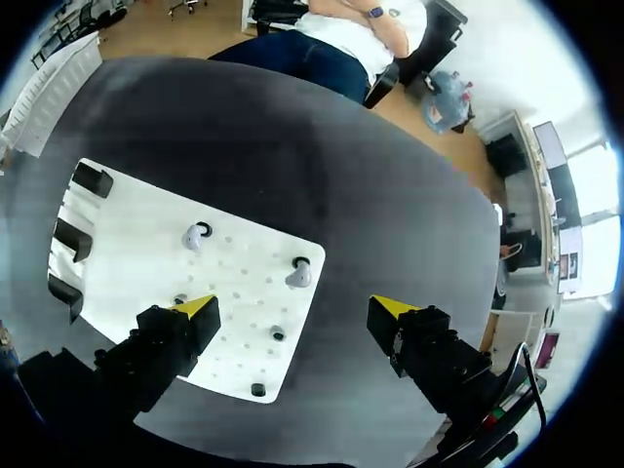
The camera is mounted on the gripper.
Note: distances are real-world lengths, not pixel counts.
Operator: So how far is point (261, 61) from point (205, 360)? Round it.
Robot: 0.71m.
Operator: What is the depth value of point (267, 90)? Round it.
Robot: 0.19m.
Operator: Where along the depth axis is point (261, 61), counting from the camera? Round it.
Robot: 0.48m.
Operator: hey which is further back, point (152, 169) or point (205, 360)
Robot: Point (152, 169).
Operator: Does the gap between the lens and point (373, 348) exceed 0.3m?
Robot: No.
